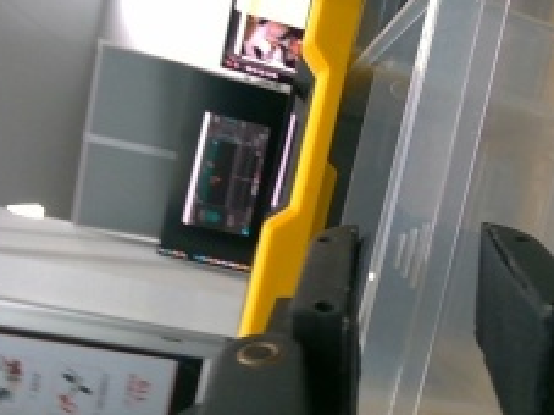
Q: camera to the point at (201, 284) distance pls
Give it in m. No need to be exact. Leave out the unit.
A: 1.5
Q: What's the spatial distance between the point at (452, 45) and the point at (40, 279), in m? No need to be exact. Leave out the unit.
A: 1.4
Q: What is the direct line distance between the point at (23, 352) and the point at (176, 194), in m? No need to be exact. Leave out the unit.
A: 0.6
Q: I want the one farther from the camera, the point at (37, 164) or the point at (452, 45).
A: point at (37, 164)
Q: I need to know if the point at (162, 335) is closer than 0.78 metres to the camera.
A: No
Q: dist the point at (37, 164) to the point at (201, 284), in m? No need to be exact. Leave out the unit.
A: 2.5
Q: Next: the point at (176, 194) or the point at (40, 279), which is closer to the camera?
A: point at (40, 279)
